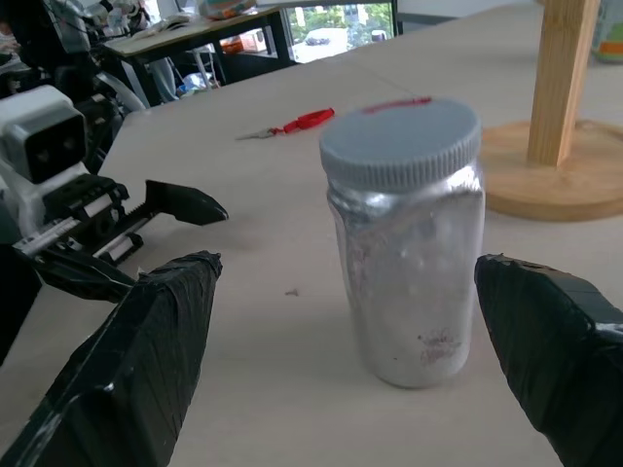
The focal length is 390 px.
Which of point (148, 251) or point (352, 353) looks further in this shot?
point (148, 251)

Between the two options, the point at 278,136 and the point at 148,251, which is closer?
the point at 148,251

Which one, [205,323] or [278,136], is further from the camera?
[278,136]

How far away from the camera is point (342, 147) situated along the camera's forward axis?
0.397 feet

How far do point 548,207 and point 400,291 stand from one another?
0.476 ft

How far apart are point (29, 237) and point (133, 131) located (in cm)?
42.3

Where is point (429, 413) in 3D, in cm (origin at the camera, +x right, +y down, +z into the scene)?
(4.9, 7.1, 15.1)

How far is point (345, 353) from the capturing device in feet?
0.601

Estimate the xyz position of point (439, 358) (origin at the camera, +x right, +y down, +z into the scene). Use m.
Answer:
(0.053, 0.049, 0.151)

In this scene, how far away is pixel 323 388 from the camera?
0.561 feet

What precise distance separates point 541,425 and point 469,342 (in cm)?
9.7

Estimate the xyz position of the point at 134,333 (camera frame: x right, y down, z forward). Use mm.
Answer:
(-28, 16, 61)

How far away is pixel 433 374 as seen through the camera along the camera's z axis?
0.156 metres

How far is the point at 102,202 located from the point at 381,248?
20.9 centimetres

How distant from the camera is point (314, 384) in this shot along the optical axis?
17.3cm

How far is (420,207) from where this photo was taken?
0.113 meters

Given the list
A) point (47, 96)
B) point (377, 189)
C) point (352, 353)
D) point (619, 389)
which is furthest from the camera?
point (47, 96)

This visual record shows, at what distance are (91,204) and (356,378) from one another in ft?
0.650

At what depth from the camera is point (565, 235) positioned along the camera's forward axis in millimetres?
215

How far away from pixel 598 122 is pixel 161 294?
1.081ft

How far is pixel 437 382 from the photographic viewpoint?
0.160 metres

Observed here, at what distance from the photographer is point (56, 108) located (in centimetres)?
23.1

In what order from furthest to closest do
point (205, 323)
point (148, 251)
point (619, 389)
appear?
1. point (148, 251)
2. point (205, 323)
3. point (619, 389)
